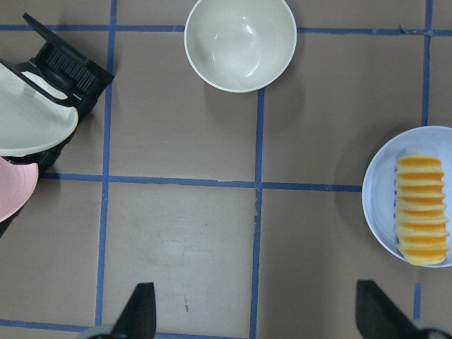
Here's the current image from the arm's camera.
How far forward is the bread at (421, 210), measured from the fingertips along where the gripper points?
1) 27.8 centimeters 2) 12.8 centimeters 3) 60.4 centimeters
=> 1)
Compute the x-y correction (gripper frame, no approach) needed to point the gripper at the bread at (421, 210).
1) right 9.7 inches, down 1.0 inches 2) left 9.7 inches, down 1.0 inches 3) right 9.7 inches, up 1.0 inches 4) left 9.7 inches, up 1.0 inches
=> 1)
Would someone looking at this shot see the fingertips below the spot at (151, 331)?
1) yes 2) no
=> 2)
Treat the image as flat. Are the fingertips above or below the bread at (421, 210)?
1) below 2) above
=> 1)
